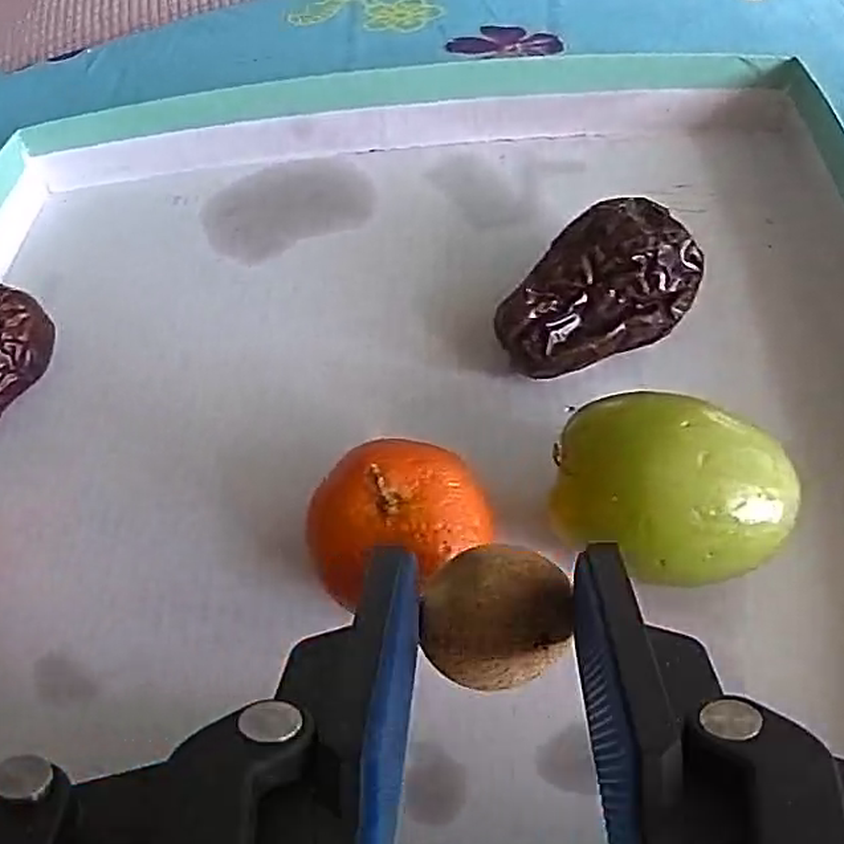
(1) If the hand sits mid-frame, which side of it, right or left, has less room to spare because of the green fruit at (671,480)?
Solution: right
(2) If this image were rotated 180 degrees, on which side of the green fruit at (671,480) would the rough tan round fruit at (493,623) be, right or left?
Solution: right
